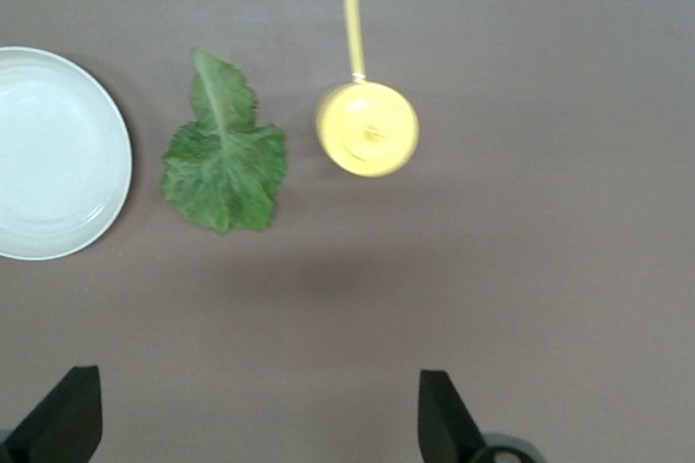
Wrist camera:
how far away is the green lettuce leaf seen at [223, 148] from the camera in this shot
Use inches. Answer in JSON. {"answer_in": 19.8}
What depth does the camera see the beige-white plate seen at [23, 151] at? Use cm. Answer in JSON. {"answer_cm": 51.3}
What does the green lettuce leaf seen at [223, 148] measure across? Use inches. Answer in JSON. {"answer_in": 4.3}
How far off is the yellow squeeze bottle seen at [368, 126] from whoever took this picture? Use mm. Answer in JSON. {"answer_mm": 372}
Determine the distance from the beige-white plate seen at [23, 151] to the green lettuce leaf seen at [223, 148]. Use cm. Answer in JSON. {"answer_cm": 19.3}
